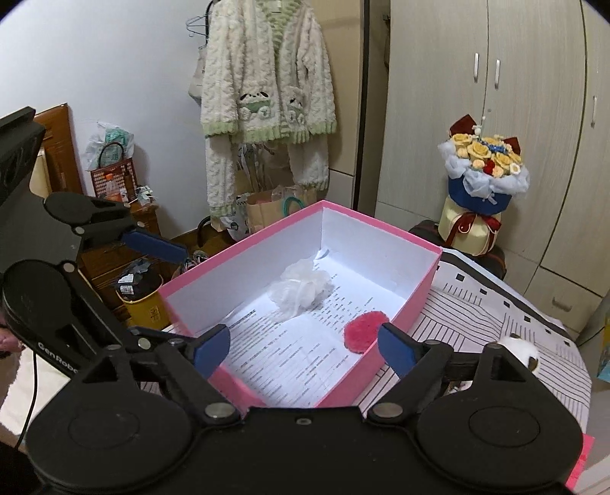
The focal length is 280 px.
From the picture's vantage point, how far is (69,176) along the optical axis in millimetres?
984

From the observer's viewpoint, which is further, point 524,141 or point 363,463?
point 524,141

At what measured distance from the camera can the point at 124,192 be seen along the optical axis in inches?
40.97

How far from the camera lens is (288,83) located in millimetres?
935

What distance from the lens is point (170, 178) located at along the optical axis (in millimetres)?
1432

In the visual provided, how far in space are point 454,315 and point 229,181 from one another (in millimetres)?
937

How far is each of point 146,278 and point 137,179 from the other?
24.66 inches

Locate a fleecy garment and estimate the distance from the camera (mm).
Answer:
(267, 87), 877 mm

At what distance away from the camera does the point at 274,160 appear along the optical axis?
4.776ft

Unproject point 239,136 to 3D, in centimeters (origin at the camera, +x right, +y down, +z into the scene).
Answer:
(-23.5, -47.1, 95.4)

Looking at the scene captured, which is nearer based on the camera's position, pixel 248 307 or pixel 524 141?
pixel 248 307

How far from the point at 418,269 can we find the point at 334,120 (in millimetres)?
917

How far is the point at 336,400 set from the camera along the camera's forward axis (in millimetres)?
218

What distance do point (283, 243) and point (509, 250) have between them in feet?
2.913

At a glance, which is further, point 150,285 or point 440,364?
point 150,285

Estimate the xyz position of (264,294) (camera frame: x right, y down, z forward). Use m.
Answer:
(-0.059, 0.046, 0.427)

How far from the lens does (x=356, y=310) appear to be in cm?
40.4

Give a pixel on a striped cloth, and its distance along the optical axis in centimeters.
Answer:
[495,315], 39.3 centimeters

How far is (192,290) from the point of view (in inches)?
12.38
